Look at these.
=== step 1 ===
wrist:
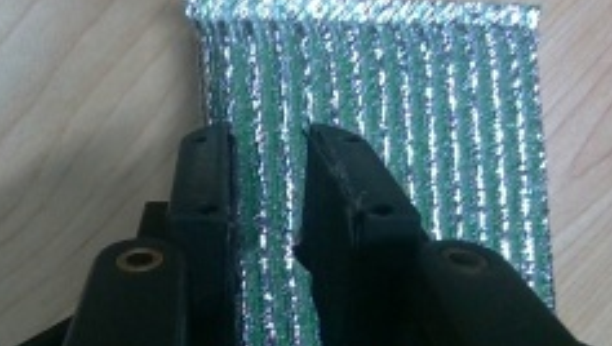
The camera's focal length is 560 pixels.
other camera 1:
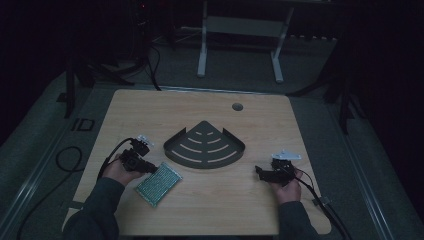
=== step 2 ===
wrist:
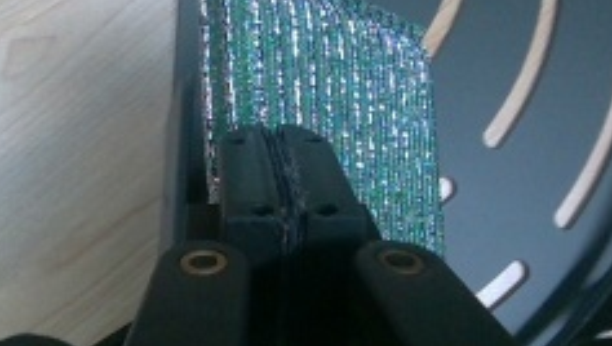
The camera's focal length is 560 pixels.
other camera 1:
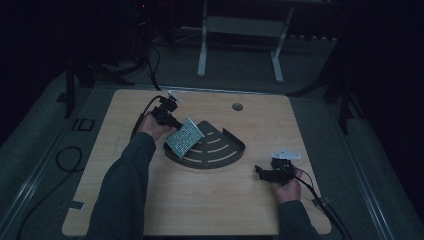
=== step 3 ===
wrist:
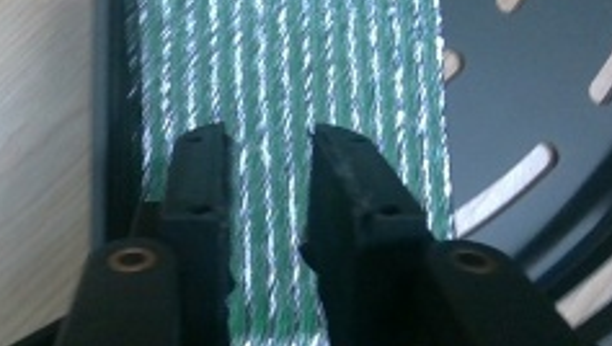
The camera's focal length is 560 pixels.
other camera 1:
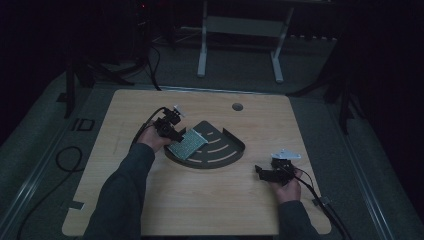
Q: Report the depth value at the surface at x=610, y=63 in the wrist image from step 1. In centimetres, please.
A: Approx. 18.2 centimeters.
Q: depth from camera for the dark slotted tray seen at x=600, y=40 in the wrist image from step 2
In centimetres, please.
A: Approx. 24.3 centimeters.
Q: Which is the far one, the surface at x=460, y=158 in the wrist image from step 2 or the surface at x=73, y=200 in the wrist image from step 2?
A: The surface at x=460, y=158 in the wrist image from step 2.
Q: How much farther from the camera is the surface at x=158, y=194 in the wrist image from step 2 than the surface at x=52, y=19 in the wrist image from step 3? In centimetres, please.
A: 2.9 centimeters.
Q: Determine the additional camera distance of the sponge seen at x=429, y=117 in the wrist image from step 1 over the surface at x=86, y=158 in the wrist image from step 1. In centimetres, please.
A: Approx. 2.2 centimeters.
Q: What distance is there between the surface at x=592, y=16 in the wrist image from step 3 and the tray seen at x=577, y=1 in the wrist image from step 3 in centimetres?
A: Approx. 0.7 centimeters.
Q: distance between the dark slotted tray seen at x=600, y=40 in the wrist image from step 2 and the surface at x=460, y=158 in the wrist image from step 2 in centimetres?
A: Approx. 8.3 centimeters.
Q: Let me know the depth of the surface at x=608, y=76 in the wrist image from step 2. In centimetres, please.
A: Approx. 24.2 centimeters.
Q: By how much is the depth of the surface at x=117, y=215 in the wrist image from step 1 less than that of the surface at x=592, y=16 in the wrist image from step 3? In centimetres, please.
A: 6.1 centimeters.
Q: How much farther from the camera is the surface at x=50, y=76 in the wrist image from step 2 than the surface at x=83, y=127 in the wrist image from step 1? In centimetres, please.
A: 4.4 centimeters.
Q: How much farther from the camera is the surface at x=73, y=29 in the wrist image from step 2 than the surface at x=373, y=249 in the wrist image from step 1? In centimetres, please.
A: 9.5 centimeters.
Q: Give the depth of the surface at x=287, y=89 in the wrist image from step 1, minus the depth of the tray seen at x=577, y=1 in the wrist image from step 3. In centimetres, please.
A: -5.7 centimeters.
